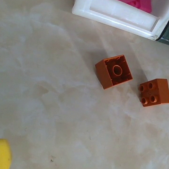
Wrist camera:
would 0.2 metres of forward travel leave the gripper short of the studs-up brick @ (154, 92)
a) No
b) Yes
a

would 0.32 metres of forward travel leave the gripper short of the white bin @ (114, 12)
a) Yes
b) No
b

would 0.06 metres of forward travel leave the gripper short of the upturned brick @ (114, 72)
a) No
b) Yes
b

